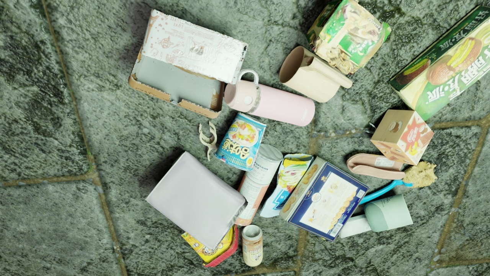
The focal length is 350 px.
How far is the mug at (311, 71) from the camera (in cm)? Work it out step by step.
Opposite edges: (292, 49), (350, 87)
Actual size ~ 14.0 cm
Size in pixels = sqrt((350 - 292)**2 + (87 - 49)**2) = 69 px
Depth = focal length * actual size / size in pixels = 350 * 14.0 / 69 = 71.0 cm
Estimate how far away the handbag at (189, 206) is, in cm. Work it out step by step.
Opposite edges: (164, 174), (231, 226)
Actual size ~ 19.8 cm
Size in pixels = sqrt((231 - 164)**2 + (226 - 174)**2) = 85 px
Depth = focal length * actual size / size in pixels = 350 * 19.8 / 85 = 81.5 cm
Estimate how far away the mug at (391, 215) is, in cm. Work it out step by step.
Opposite edges: (366, 219), (408, 208)
Actual size ~ 11.7 cm
Size in pixels = sqrt((408 - 366)**2 + (219 - 208)**2) = 43 px
Depth = focal length * actual size / size in pixels = 350 * 11.7 / 43 = 95.2 cm
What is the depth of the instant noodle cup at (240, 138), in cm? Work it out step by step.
Opposite edges: (253, 118), (230, 165)
Actual size ~ 11.7 cm
Size in pixels = sqrt((253 - 230)**2 + (165 - 118)**2) = 52 px
Depth = focal length * actual size / size in pixels = 350 * 11.7 / 52 = 78.7 cm
